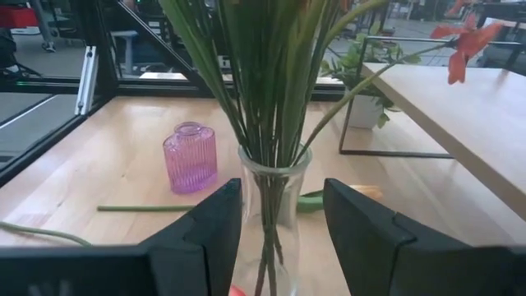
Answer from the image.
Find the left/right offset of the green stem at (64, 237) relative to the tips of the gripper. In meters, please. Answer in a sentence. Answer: The arm's lateral step to align the jaws with the green stem at (64, 237) is 0.211 m left.
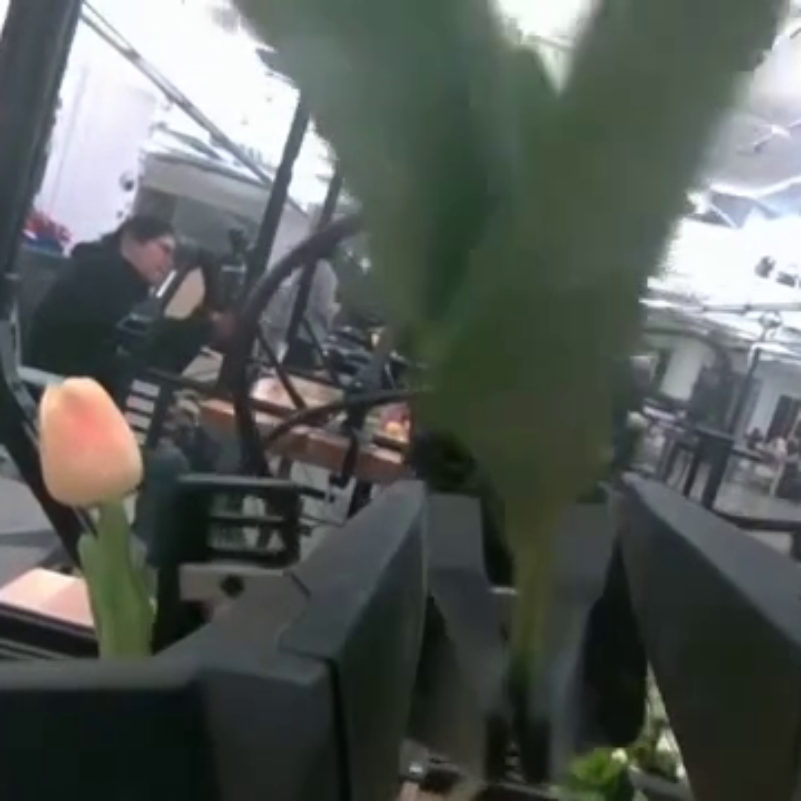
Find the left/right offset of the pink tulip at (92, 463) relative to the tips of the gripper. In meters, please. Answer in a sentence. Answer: The arm's lateral step to align the jaws with the pink tulip at (92, 463) is 0.140 m left.
